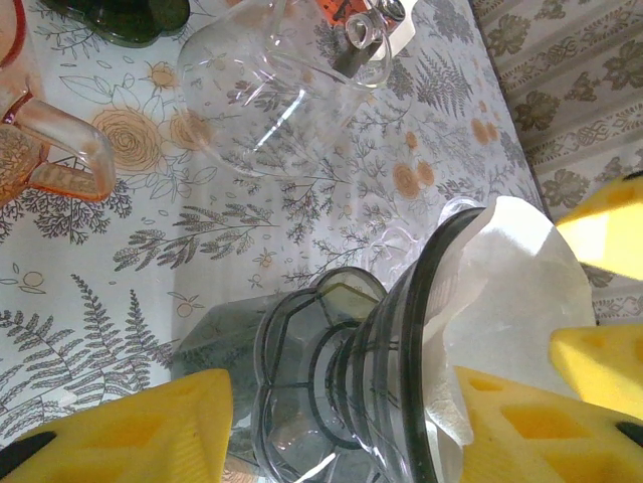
The along-axis distance from the fingertips to the dripper at [332, 382] works out to 42 millimetres.
